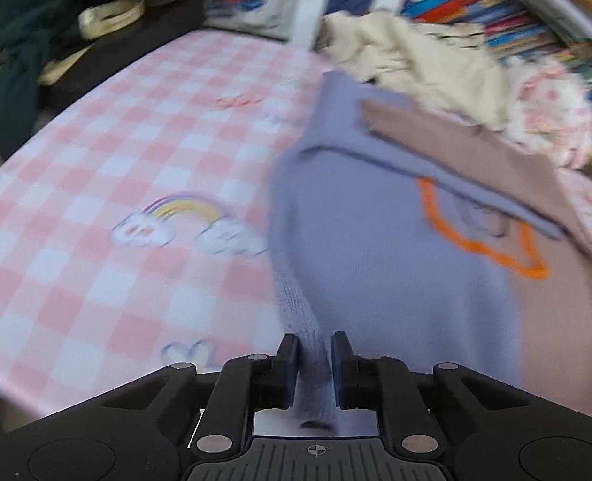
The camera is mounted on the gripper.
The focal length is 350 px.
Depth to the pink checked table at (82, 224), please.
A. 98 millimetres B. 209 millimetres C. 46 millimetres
B.
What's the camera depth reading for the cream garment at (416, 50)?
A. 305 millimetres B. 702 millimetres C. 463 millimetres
C.
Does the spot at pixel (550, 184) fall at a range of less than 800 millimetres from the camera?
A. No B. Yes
B.
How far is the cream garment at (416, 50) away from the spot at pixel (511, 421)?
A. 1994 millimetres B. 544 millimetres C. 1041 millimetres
B.
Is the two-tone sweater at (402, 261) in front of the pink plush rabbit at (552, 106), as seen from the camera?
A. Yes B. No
A.
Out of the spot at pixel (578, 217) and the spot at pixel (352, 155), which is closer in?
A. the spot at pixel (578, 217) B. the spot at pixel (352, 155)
B.
